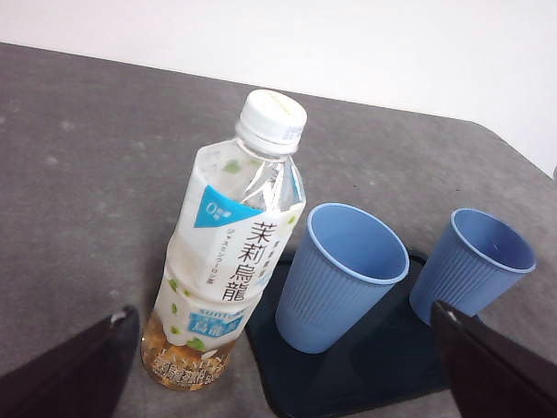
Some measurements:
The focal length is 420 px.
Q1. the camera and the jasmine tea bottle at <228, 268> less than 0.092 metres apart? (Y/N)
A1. N

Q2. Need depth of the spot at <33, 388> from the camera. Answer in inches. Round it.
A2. around 3 inches

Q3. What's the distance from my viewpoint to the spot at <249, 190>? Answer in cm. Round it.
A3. around 20 centimetres

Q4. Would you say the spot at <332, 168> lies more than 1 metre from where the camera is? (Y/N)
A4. N

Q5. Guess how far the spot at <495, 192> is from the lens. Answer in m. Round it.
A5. around 0.77 metres

